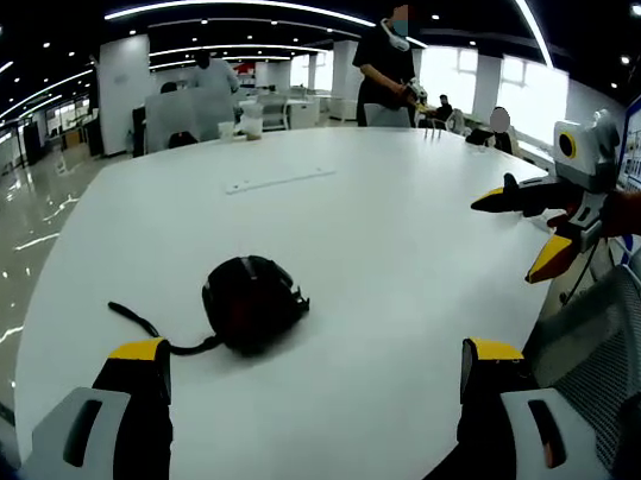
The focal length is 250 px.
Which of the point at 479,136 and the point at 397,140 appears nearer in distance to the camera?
the point at 397,140

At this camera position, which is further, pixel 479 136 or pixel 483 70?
pixel 483 70

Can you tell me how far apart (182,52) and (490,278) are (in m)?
7.21

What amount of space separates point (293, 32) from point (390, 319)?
23.652 ft

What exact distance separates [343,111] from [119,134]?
5.13 m

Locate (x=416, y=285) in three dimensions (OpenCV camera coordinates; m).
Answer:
(0.132, 0.064, 0.324)

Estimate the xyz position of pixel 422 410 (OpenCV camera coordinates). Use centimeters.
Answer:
(9.6, 16.4, 18.4)

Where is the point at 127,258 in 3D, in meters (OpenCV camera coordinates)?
(-0.321, 0.036, 0.328)

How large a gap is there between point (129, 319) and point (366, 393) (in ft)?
0.94

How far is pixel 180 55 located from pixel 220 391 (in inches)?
282.27

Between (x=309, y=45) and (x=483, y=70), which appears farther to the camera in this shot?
(x=309, y=45)

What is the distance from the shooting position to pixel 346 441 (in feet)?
0.54

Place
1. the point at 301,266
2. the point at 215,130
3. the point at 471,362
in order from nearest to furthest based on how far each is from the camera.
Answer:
the point at 471,362
the point at 301,266
the point at 215,130

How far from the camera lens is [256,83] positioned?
17.044 feet

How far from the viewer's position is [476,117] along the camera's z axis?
172.09 inches

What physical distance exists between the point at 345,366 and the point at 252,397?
3.77 inches

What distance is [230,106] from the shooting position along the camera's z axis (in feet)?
3.46

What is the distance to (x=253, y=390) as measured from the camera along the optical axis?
201mm

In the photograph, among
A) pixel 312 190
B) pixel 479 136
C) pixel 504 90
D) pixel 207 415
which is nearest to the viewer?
pixel 207 415

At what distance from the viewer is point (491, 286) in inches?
12.52

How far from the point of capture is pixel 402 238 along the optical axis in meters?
0.42

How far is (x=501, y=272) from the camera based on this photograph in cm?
34.3

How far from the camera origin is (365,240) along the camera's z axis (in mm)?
411
